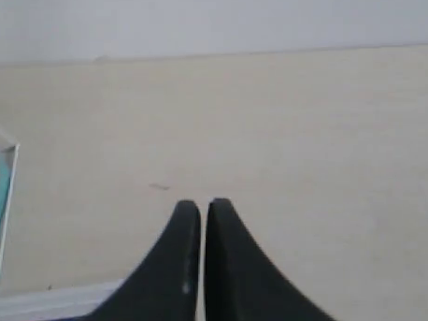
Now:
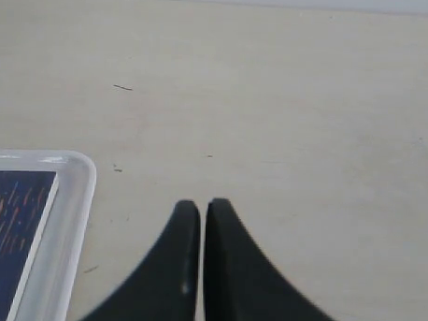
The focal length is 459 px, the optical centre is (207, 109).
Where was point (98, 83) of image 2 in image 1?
[138, 187]
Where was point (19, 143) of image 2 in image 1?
[82, 273]
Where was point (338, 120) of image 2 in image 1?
[362, 203]
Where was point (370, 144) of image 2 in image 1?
[394, 230]
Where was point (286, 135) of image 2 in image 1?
[316, 229]
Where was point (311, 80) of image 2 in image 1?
[332, 153]
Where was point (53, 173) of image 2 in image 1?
hidden
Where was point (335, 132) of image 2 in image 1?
[361, 219]
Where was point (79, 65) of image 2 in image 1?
[117, 166]
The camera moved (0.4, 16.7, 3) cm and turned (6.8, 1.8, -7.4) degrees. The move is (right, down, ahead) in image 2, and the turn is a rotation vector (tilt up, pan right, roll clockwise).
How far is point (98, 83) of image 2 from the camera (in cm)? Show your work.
Same point in image 1: (138, 187)
Lens distortion: small
With the camera's turn undone = (138, 187) rotated by (-6.8, -1.8, 7.4) degrees = (108, 234)
Shift in y = 234 - 83 = 151 px
Pixels from centre = 234 - 109 = 125 px
Depth = (focal length * move down - pixels from centre * move ahead) / shift = (459 * 16.7 - 125 * 3) / 151 = (7665.3 - 375) / 151 = 7290.3 / 151 = 48.3 cm
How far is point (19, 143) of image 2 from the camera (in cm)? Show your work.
Same point in image 1: (82, 273)
Lens distortion: small
With the camera's turn undone = (82, 273) rotated by (-6.8, -1.8, 7.4) degrees = (35, 319)
Shift in y = 319 - 143 = 176 px
Pixels from centre = 319 - 109 = 210 px
Depth = (focal length * move down - pixels from centre * move ahead) / shift = (459 * 16.7 - 210 * 3) / 176 = (7665.3 - 630) / 176 = 7035.3 / 176 = 40.0 cm
